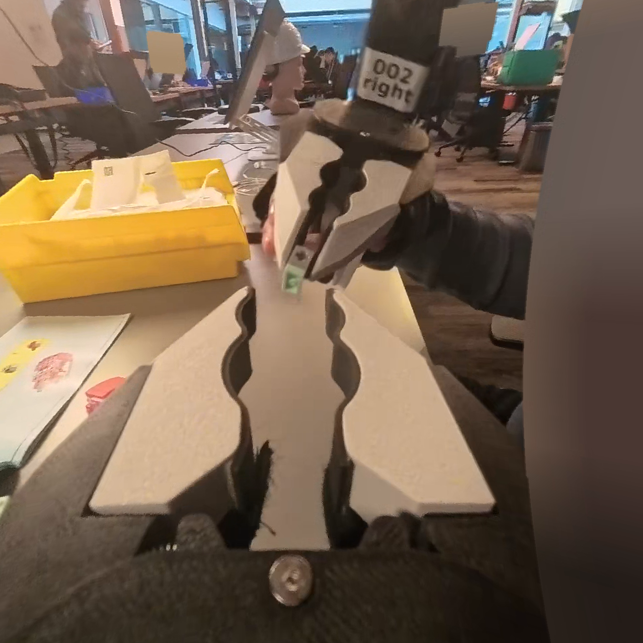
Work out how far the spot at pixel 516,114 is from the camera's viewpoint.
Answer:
4809 mm
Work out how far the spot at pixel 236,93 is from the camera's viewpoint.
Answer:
931 mm
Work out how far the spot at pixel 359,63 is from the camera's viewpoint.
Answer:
229 mm
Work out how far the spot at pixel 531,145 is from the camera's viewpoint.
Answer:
3628 mm
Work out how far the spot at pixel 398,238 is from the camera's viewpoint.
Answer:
302 mm
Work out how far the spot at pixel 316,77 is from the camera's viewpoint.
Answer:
3590 mm
